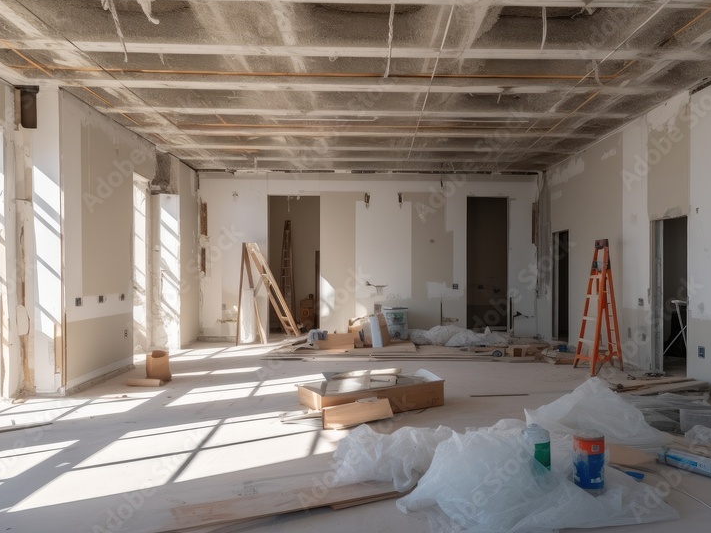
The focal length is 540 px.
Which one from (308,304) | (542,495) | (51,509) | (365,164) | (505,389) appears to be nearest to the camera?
(542,495)

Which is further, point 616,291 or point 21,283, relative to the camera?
point 616,291

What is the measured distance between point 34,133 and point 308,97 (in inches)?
114

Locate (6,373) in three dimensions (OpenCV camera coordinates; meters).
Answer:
(-3.46, 1.07, 5.70)

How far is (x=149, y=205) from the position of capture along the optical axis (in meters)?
9.42

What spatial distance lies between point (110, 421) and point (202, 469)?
5.55 feet

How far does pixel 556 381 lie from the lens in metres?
6.23

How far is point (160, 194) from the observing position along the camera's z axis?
954 centimetres

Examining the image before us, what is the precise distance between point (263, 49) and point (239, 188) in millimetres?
6073

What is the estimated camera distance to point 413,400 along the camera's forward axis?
4899 millimetres

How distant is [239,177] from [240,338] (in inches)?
124

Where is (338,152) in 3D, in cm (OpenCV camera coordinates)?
(-27, -194, 923)

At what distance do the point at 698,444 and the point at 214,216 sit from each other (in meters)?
9.17

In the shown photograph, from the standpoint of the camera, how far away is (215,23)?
4.58 meters

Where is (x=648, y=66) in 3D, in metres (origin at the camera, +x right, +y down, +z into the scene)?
(2.90, -1.98, 5.09)

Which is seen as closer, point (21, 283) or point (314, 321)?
point (21, 283)

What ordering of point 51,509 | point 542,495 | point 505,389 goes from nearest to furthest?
point 542,495 → point 51,509 → point 505,389

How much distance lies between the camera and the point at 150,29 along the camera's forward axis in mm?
4750

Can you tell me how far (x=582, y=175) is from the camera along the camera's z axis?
28.1 ft

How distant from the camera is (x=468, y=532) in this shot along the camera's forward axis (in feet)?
8.30

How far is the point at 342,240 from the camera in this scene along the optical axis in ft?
35.1

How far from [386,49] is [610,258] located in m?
4.71

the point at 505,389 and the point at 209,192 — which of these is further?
the point at 209,192
